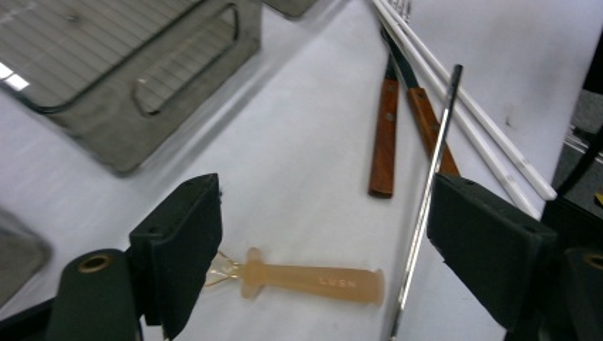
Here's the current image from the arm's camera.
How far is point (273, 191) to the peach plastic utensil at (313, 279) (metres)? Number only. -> 0.062
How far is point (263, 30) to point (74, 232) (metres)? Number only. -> 0.201
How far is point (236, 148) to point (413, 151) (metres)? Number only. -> 0.128
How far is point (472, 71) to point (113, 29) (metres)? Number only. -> 0.299
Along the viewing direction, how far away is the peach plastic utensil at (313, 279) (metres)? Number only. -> 0.174
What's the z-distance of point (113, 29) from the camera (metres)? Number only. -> 0.240
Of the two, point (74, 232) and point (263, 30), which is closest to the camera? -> point (74, 232)
